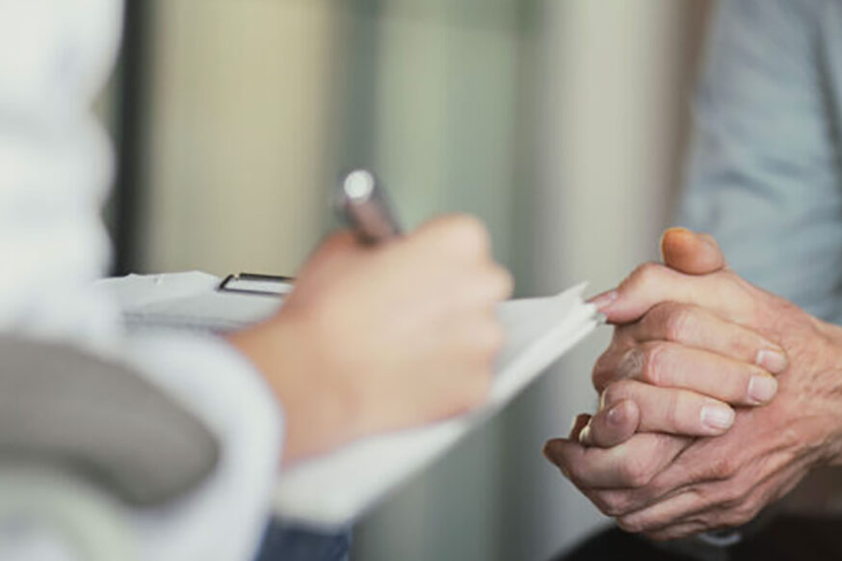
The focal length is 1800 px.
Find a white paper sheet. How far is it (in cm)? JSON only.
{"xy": [391, 450], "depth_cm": 76.1}
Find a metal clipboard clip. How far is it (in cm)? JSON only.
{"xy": [256, 284], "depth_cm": 97.3}
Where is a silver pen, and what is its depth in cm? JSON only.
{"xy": [366, 208], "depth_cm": 78.7}
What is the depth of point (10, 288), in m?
0.720
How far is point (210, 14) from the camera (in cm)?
199.9
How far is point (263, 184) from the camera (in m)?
2.109
